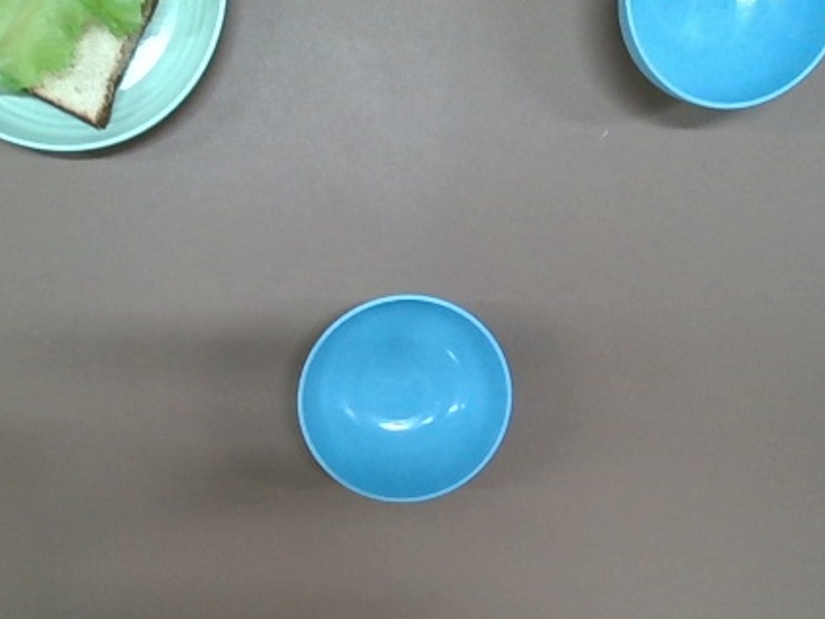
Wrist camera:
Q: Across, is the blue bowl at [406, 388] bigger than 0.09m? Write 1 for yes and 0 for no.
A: 1
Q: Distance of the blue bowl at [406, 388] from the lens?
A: 519mm from the camera.
